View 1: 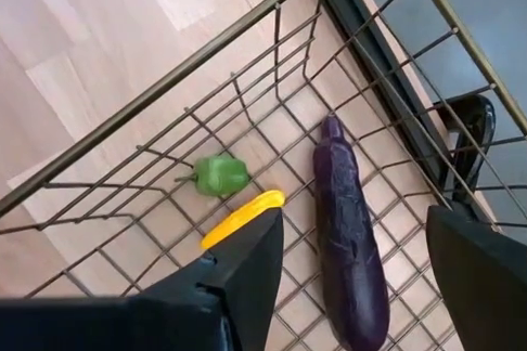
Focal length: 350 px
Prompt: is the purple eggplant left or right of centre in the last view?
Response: right

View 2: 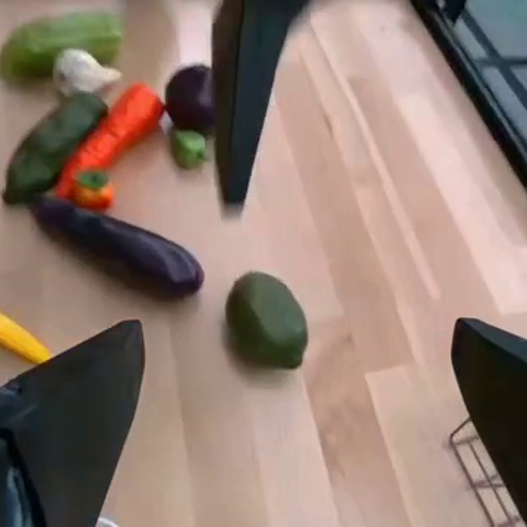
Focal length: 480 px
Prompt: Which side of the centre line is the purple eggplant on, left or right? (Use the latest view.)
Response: left

